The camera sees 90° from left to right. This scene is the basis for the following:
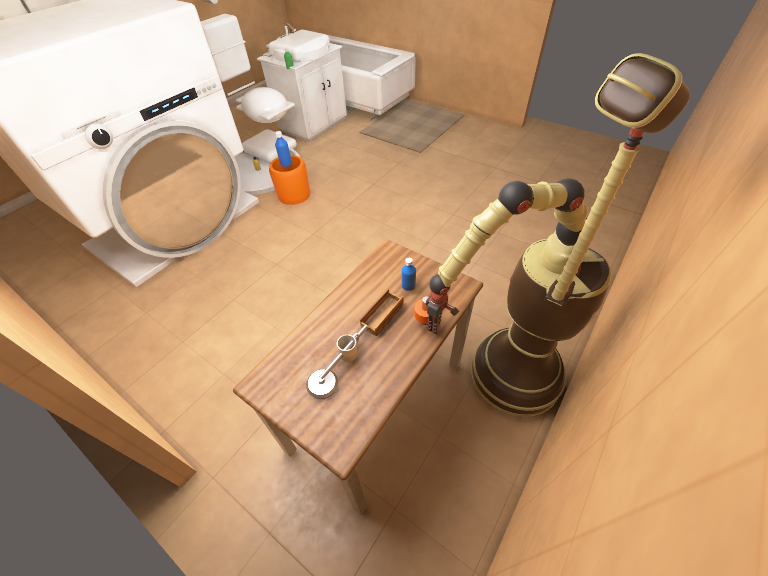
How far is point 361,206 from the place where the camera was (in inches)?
142.12

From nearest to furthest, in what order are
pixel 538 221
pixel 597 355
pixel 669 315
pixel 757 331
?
pixel 757 331, pixel 669 315, pixel 597 355, pixel 538 221

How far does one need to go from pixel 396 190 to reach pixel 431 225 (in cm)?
61.6

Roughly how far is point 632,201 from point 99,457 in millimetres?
4489

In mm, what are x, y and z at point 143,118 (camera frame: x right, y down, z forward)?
(-1585, -1117, 2523)

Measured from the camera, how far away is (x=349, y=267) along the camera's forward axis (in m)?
3.10

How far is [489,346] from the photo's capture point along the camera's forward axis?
2321 mm

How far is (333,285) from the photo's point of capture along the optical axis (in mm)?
2975

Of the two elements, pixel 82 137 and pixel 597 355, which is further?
pixel 82 137

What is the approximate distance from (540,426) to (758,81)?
1818 mm

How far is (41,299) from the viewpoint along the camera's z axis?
117.61 inches

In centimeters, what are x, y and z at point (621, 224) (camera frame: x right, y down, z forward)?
(205.9, -55.0, 331.7)

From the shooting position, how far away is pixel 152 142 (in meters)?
2.60

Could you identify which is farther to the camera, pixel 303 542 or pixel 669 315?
pixel 303 542

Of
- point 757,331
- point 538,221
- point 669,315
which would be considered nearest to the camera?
point 757,331

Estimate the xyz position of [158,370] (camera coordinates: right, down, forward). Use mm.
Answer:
(-1497, 548, 2540)

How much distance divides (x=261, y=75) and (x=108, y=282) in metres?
3.85

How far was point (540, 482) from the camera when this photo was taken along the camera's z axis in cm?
162.4

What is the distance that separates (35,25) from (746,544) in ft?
11.77

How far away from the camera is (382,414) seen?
1469mm

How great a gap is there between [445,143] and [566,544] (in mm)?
4082

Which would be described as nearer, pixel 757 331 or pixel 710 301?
pixel 757 331

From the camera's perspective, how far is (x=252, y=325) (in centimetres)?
275.3
